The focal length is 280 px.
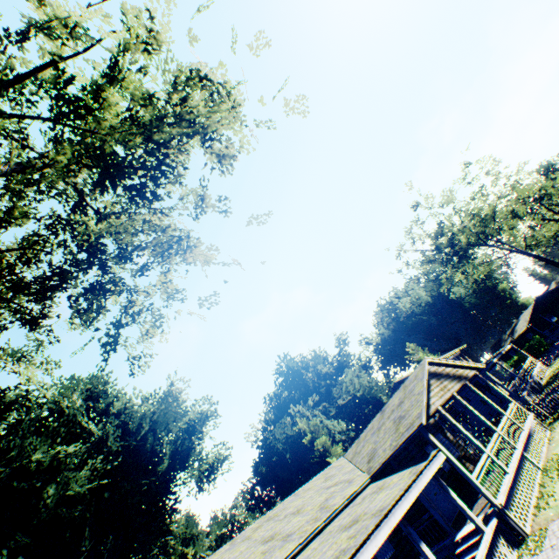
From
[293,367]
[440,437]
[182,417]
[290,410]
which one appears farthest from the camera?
[293,367]

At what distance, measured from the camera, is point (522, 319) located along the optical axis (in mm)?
60000

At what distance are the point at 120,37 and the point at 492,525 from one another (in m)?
16.7

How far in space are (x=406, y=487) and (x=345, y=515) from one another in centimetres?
319

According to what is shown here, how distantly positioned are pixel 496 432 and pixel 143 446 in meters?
36.7

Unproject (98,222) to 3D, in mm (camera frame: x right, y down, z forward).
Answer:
(-7031, -2220, 10844)

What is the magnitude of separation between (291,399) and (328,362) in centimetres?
1127

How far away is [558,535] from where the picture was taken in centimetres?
867

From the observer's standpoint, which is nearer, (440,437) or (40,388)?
(440,437)

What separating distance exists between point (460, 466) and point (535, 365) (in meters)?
31.9

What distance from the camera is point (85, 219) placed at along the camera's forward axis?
20.7ft

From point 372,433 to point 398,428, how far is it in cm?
440

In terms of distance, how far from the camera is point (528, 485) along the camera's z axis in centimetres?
1303

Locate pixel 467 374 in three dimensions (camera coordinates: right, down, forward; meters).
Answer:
(12.57, 6.33, 18.67)

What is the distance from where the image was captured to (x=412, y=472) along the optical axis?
10.6 metres

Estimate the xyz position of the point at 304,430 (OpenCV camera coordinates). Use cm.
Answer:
(348, 2106, 3906)

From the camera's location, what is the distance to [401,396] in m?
16.6

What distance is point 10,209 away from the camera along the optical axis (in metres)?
9.16

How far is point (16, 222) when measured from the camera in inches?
379

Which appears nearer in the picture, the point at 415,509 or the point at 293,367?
the point at 415,509

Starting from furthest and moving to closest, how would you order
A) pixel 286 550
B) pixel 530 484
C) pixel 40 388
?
pixel 40 388, pixel 530 484, pixel 286 550

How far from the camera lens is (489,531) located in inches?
383

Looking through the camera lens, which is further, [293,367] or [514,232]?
[293,367]
